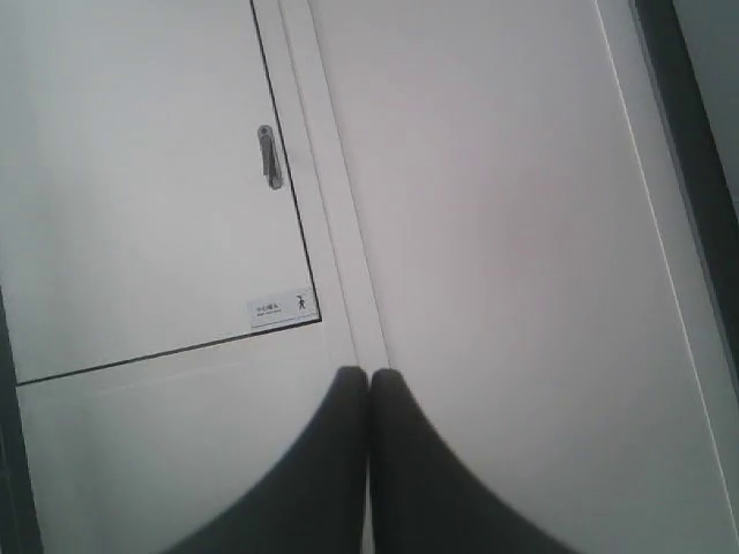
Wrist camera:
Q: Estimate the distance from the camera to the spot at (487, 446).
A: 115.1 cm
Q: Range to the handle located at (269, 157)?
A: 117.8 cm
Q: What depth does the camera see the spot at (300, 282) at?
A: 120.2 cm
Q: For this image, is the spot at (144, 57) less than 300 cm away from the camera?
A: yes
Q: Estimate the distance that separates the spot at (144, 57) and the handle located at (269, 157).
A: 36.5 cm
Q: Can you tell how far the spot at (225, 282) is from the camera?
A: 122.7 cm
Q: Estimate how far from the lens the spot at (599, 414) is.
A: 112.0 cm
